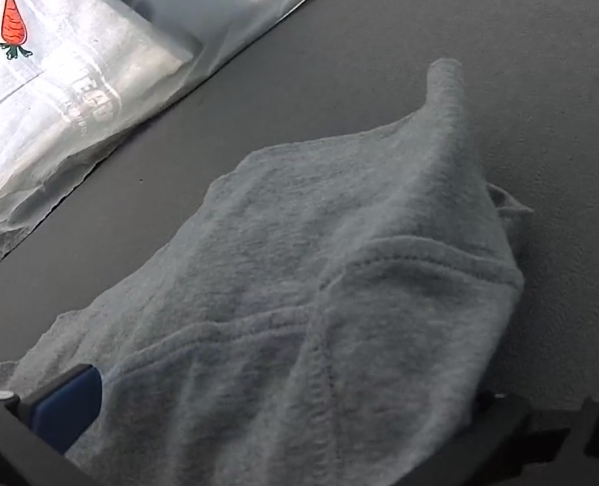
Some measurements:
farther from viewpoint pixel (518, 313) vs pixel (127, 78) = Pixel (127, 78)
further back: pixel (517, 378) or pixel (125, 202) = Pixel (125, 202)
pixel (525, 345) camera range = 5.7 in
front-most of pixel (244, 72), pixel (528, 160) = Pixel (528, 160)
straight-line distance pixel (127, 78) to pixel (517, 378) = 16.1 in
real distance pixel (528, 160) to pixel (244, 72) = 9.4 in
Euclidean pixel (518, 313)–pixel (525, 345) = 0.5 in
